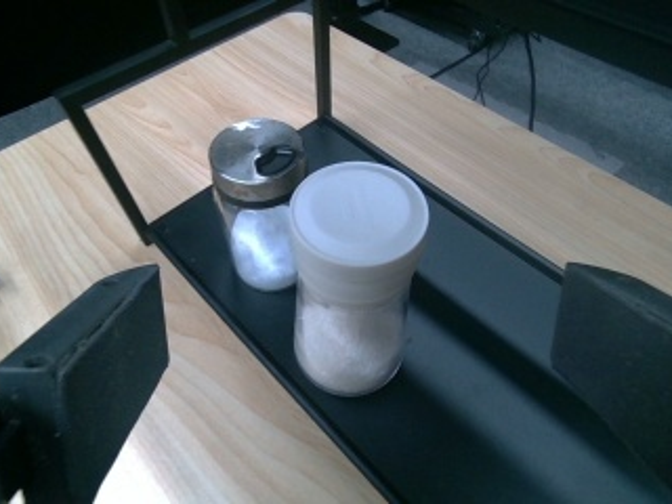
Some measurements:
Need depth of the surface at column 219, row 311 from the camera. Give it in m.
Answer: 0.300 m, roughly.
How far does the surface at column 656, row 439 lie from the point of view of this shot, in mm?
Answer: The camera is 73 mm from the surface at column 656, row 439.
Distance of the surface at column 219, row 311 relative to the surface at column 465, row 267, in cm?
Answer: Roughly 17.2 cm in a straight line.
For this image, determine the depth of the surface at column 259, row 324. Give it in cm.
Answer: Its depth is about 29.6 cm.
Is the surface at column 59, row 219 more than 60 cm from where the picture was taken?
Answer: No
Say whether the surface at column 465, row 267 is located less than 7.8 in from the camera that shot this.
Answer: No
